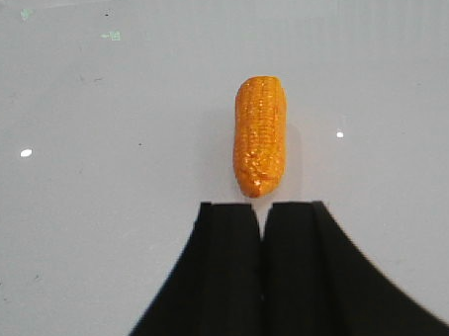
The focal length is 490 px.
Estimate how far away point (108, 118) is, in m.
0.486
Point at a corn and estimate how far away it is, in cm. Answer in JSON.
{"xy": [260, 100], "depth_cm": 40.0}
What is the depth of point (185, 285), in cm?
8.6
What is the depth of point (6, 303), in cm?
30.6
